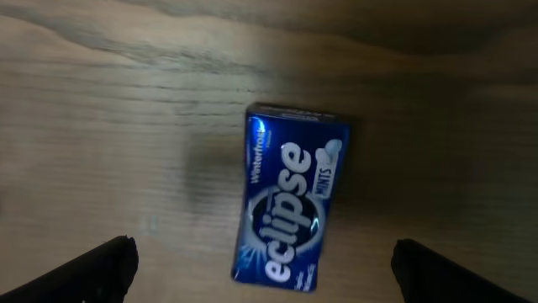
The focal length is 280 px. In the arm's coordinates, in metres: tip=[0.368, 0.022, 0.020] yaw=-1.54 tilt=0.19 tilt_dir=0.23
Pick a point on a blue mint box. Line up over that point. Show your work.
Blue mint box: pixel (290, 206)
Spot straight below the gripper: (269, 222)
Gap right in the picture ≈ 0.007 m
Gap up in the picture ≈ 0.008 m
Picture right, in the arm's axes = (cos(yaw), sin(yaw)) = (cos(-1.54), sin(-1.54)) = (0.031, -1.000)
Picture up, in the arm's axes = (-sin(yaw), cos(yaw)) = (1.000, 0.031)
Move = gap right · picture right + gap up · picture up = 0.007 · (0.031, -1.000) + 0.008 · (1.000, 0.031) = (0.008, -0.007) m
New position = tip + move = (0.368, 0.022) + (0.008, -0.007) = (0.376, 0.015) m
Distance to move = √(0.008² + (-0.007)²) = 0.011 m
Lined up before the move (within 0.02 m)? 0.011 < 0.02, so yes
